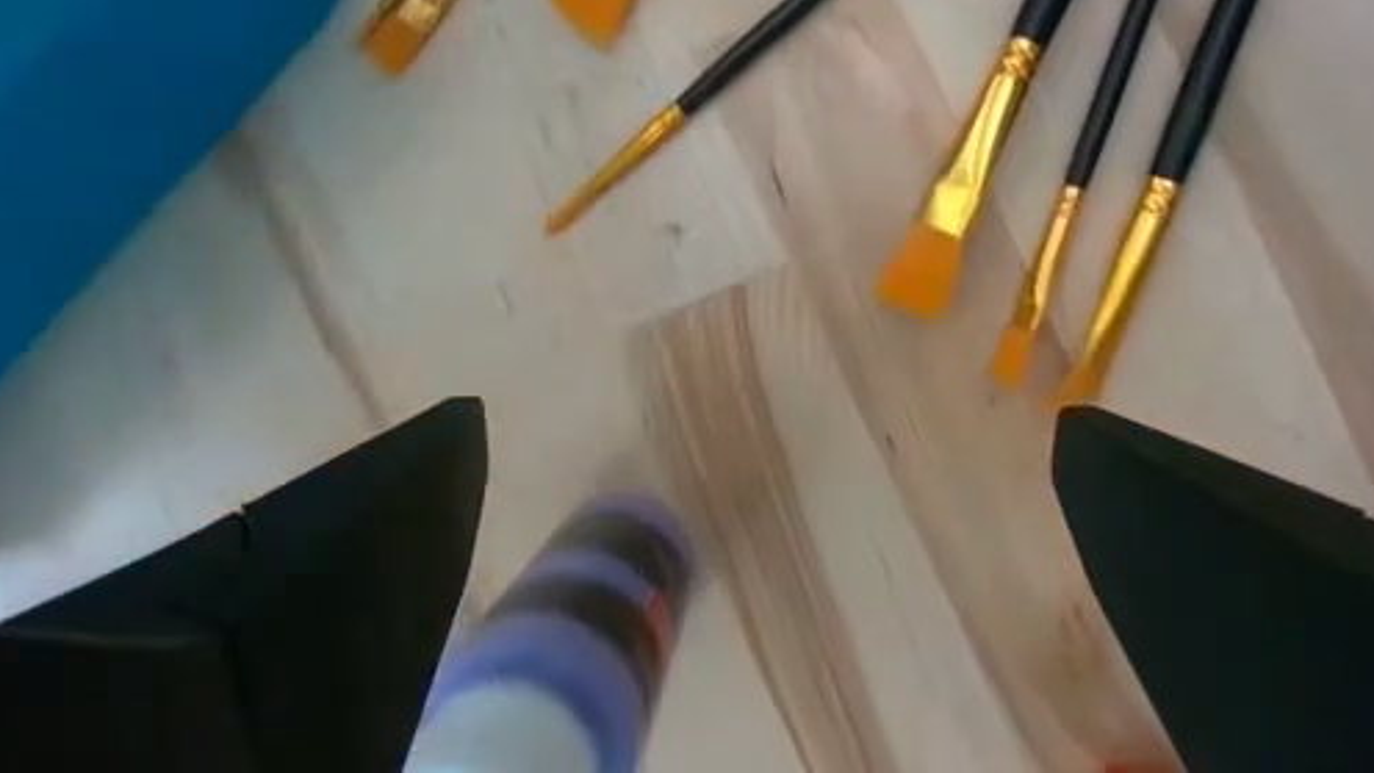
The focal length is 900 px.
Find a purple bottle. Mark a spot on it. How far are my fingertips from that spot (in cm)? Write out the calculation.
Where the fingertips would meet: at (775, 439), depth ≈ 11.0 cm
Purple bottle: at (566, 641), depth ≈ 13.1 cm
Ahead = object depth − fingertip depth = 13.1 − 11.0 = 2.1 cm
Right of the fingertips ≈ -2.9 cm
Down from the fingertips ≈ 3.4 cm
Total distance = √(ahead² + right² + down²) = √(2.1² + (-2.9)² + 3.4²) = 4.9 cm
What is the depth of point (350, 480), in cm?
8.2
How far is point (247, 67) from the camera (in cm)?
18.5
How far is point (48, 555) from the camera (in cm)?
21.5
